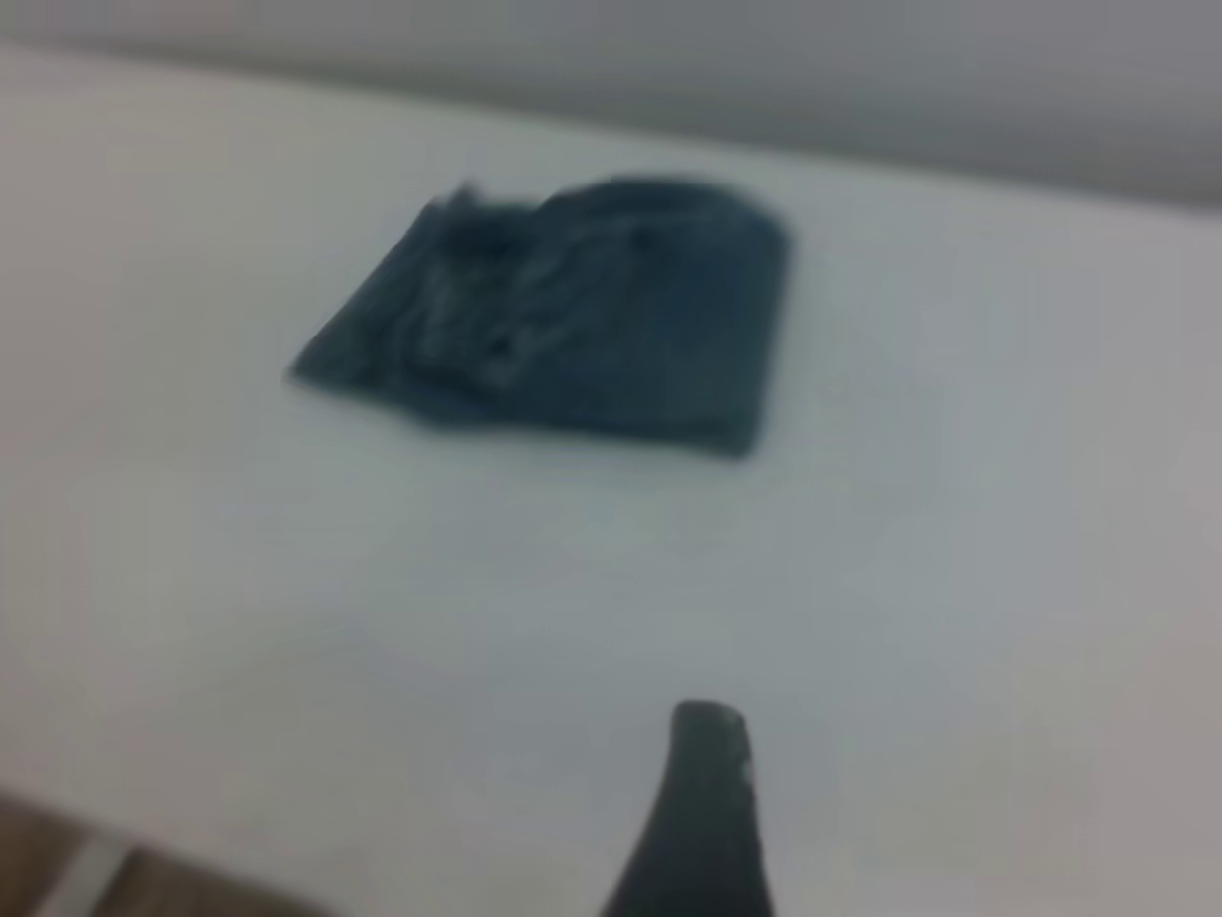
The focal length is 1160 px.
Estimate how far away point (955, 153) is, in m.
0.83
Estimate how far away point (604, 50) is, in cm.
86.4
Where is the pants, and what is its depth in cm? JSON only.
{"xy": [575, 316], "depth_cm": 68.2}
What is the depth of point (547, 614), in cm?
60.8
